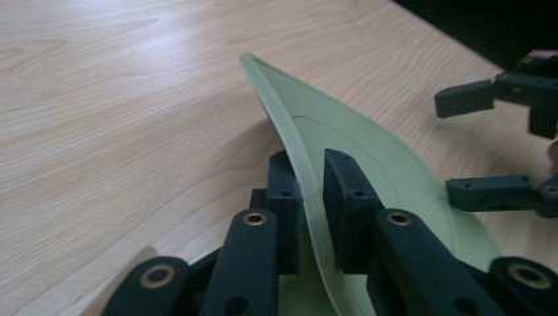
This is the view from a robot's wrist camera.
Operator: Tell which is farther away: pixel column 94, row 253 or pixel column 487, row 154.
A: pixel column 94, row 253
B: pixel column 487, row 154
Robot: B
Operator: Which would the camera see as farther away: pixel column 154, row 174 or pixel column 250, row 252?
A: pixel column 250, row 252
B: pixel column 154, row 174
Robot: B
Operator: Please give distance of pixel column 338, row 183 from pixel column 94, row 253.
A: 12 centimetres
B: 20 centimetres
Robot: A
Operator: Report the point-to-point distance between pixel column 154, row 174 and pixel column 250, row 252.
A: 12 centimetres
B: 6 centimetres
Robot: A
Operator: From where this photo was taken, how far away is pixel column 338, row 183?
A: 2 centimetres
B: 8 centimetres
C: 4 centimetres
D: 16 centimetres
Robot: B
Operator: Give me the range from the camera to pixel column 363, row 262.
A: 16 centimetres
B: 8 centimetres
Robot: B
Operator: Roughly how far is pixel column 363, row 262 from pixel column 378, row 67 in the actual scene?
A: 25 centimetres
B: 44 centimetres
C: 14 centimetres
Robot: A
Operator: How far is pixel column 378, row 67 from where the picture was taken?
A: 56 centimetres
B: 28 centimetres
Robot: B
